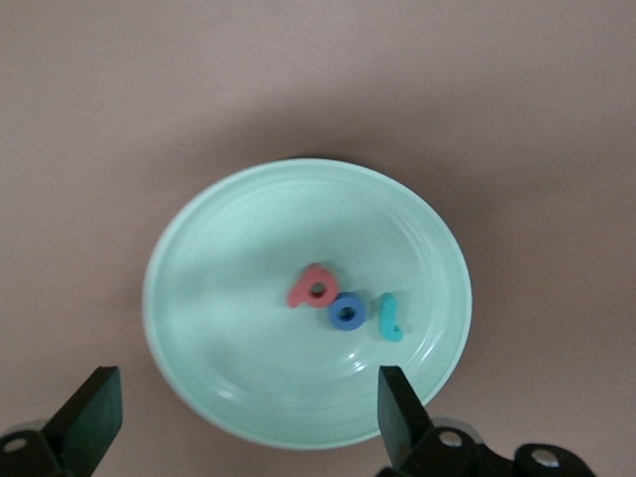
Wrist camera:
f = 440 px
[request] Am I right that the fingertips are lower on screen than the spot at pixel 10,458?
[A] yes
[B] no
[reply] [B] no
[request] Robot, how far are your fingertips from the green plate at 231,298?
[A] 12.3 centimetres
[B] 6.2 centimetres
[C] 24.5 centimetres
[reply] [A] 12.3 centimetres
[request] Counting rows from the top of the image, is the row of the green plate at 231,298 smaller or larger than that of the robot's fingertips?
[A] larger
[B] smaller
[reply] [B] smaller
